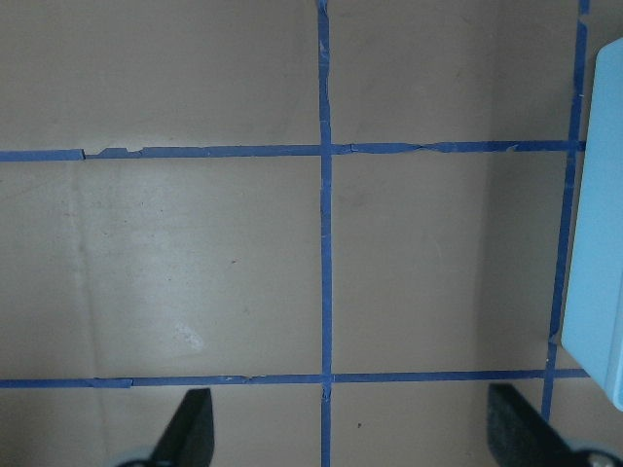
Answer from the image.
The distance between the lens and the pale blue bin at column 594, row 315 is 42 cm.
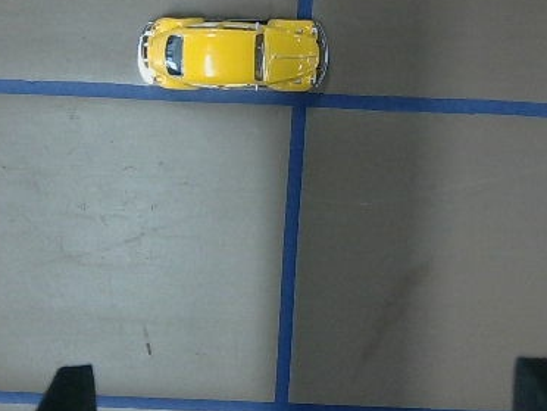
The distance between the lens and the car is 43 cm.
